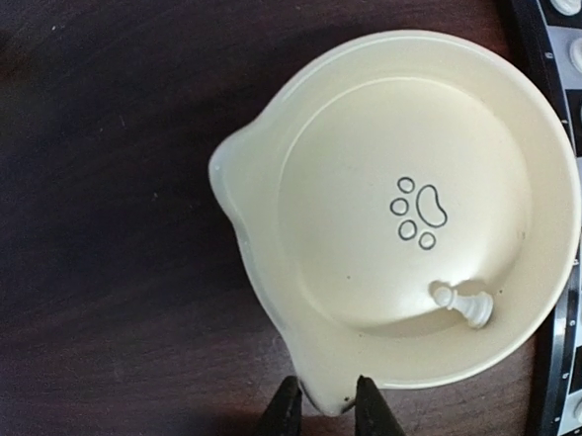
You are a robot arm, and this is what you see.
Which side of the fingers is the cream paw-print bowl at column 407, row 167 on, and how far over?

3.1 centimetres to the right.

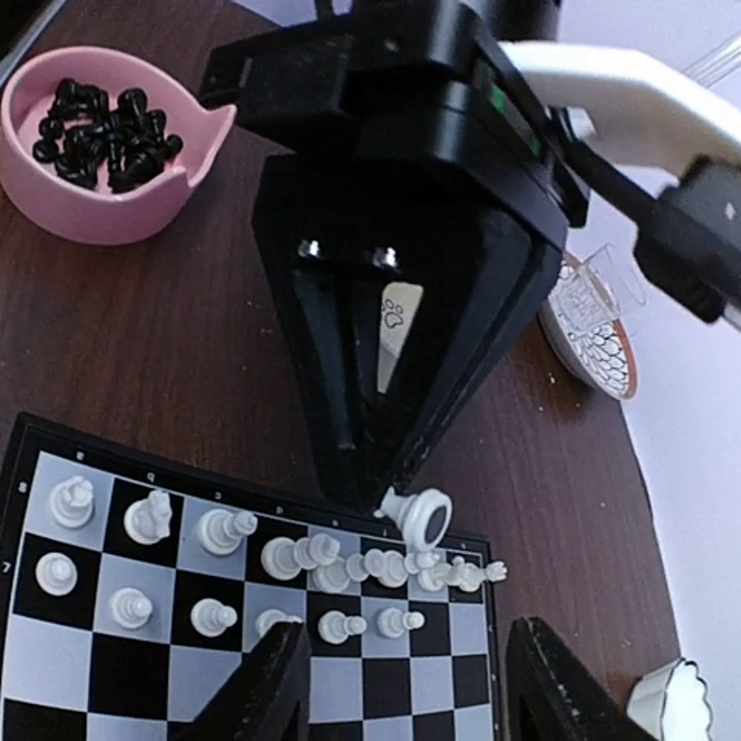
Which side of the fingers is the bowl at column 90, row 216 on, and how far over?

15.3 centimetres to the left.

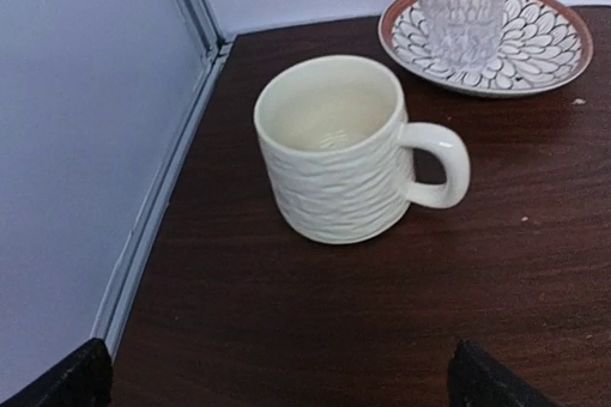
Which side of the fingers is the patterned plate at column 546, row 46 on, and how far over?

25.9 centimetres to the right.

